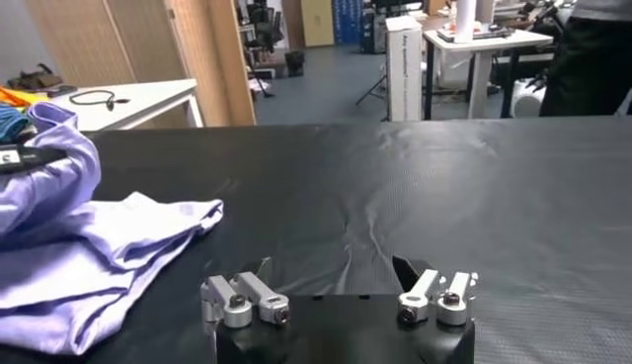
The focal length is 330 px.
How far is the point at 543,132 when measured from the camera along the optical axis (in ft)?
1.62

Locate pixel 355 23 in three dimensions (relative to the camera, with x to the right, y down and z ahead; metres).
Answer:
(0.769, -3.409, 6.713)

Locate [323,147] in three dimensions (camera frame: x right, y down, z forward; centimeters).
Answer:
(0.9, -6.6, 53.8)

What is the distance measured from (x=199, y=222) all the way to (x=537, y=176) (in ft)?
1.32

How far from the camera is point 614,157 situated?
0.41 meters

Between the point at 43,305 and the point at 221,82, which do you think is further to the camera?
the point at 221,82

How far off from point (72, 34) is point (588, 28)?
265.3 cm

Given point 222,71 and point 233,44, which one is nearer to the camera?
point 233,44

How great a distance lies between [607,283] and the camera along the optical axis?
9.96 inches

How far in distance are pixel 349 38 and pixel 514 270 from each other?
290.80 inches

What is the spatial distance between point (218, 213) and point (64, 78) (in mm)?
2574

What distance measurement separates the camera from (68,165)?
279 mm

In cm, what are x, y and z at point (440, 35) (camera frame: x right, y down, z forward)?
(53.1, -65.8, 139.3)

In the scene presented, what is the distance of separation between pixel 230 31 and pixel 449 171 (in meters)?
2.06

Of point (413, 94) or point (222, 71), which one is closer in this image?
point (413, 94)

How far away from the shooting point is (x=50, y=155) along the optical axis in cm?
26.5

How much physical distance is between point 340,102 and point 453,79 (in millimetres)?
1197

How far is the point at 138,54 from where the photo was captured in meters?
2.07

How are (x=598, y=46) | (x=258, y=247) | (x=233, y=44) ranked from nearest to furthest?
(x=258, y=247)
(x=598, y=46)
(x=233, y=44)

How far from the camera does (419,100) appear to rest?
4.076ft

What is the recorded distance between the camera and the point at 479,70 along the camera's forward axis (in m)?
1.29

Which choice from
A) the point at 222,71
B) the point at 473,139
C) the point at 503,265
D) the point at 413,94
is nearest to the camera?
the point at 503,265

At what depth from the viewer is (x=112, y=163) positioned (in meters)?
0.59
